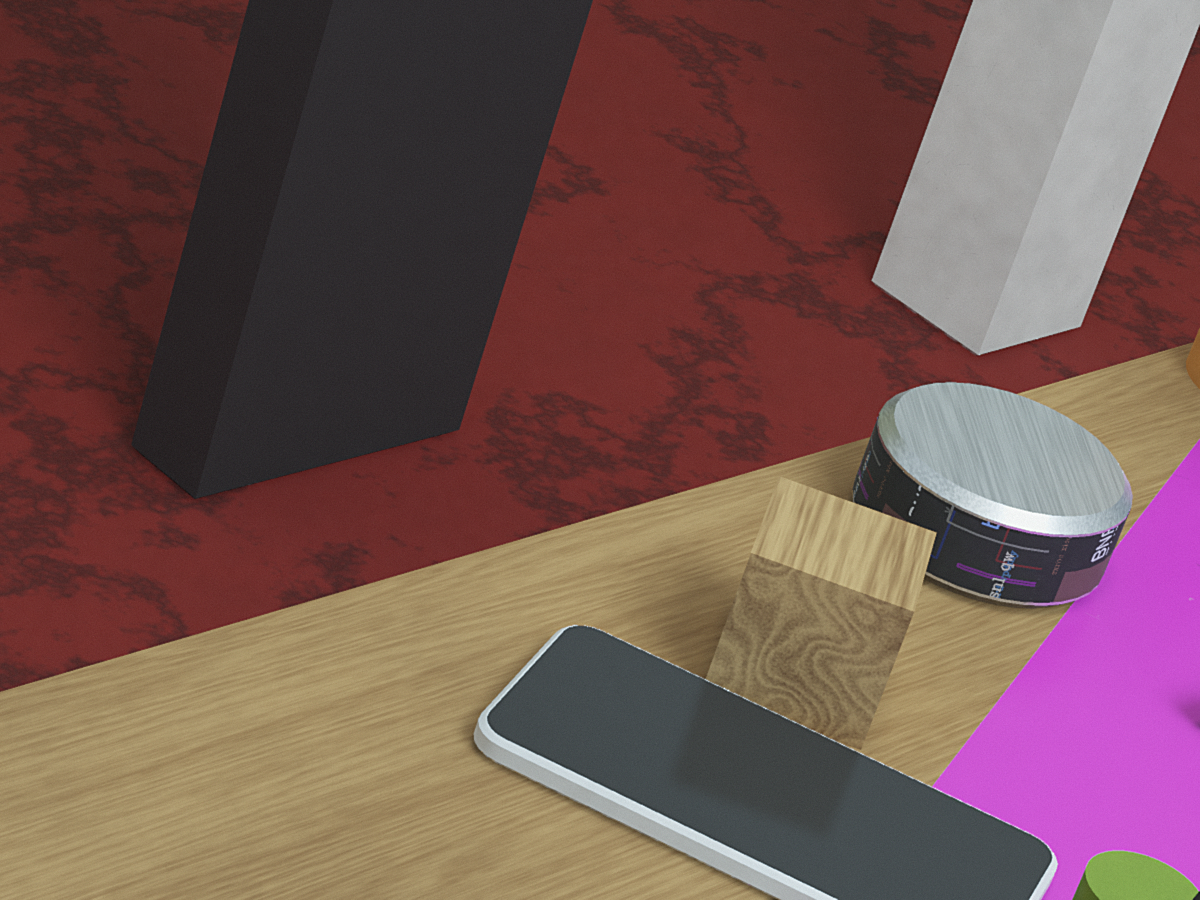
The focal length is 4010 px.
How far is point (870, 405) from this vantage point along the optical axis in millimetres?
2894

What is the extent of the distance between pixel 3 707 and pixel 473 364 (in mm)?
1602

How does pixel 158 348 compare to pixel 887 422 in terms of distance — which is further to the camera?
pixel 158 348

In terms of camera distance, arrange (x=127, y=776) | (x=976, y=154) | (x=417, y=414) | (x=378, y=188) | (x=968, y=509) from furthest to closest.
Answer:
(x=976, y=154) > (x=417, y=414) > (x=378, y=188) > (x=968, y=509) > (x=127, y=776)

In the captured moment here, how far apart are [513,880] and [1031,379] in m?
1.982

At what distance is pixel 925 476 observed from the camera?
124.6 cm

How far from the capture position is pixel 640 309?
292.1 centimetres

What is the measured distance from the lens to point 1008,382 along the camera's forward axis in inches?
117.68

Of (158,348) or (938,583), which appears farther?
(158,348)

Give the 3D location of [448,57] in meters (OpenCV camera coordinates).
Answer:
(-0.093, -0.240, 2.457)

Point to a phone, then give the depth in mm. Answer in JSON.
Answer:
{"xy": [744, 783], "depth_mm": 1115}

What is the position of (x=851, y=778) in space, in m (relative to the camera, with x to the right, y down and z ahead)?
(0.071, 0.093, 1.133)

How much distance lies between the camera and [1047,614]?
4.140 feet

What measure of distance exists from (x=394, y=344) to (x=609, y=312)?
352 mm

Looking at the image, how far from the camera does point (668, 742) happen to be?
112.2 cm

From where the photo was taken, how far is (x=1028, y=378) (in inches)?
118.28

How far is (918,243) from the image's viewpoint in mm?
3024

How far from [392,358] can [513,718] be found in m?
1.487
